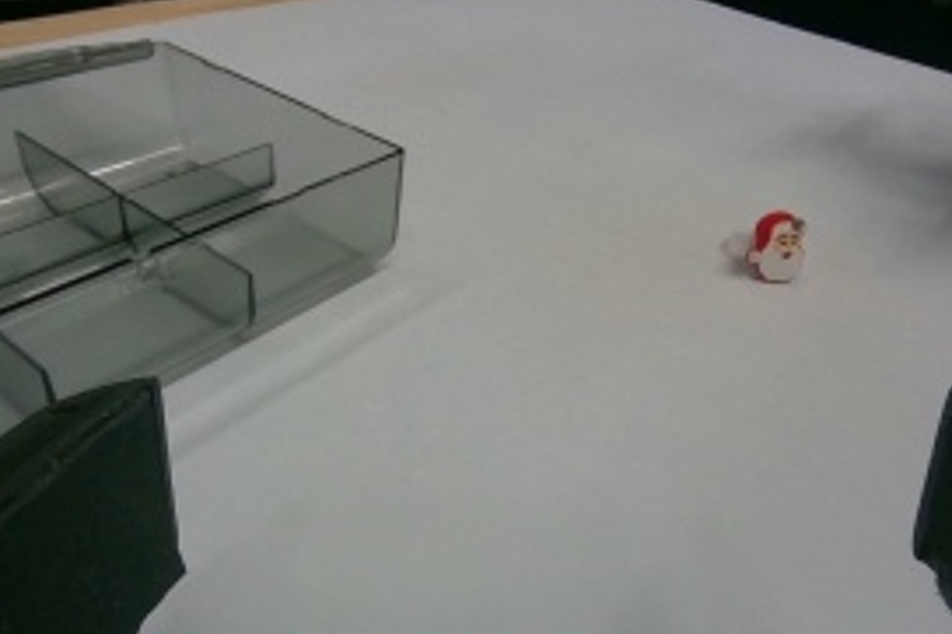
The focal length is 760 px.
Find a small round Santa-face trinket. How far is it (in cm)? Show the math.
Location: (775, 257)
Edges: (775, 211), (775, 281)
Span in the image = 281 - 211 = 70 px
Physical span ≈ 2.6 cm
Depth = focal length × physical span / span in the image = 760 × 2.6 / 70 = 28.2 cm
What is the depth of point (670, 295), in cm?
27.7
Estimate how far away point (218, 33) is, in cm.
42.7
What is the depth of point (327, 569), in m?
0.17
